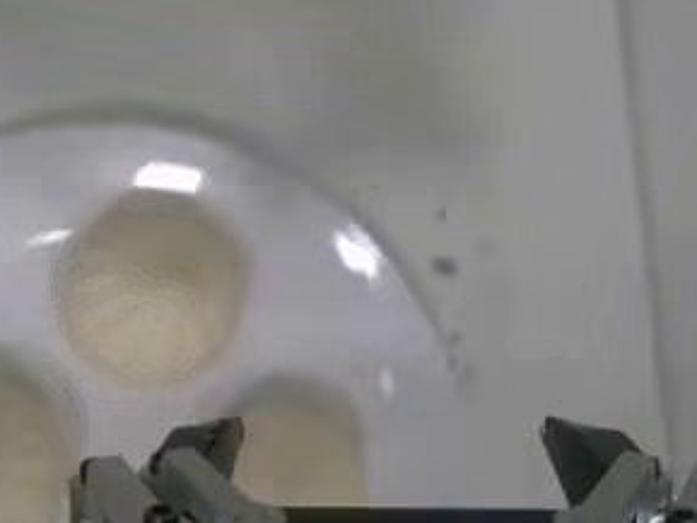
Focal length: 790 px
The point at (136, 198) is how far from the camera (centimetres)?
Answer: 35.2
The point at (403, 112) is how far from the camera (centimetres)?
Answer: 42.2
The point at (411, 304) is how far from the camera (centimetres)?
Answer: 39.4
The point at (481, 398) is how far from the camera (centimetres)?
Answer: 40.4
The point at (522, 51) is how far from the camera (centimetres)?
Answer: 45.7
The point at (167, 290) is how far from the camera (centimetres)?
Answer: 35.7
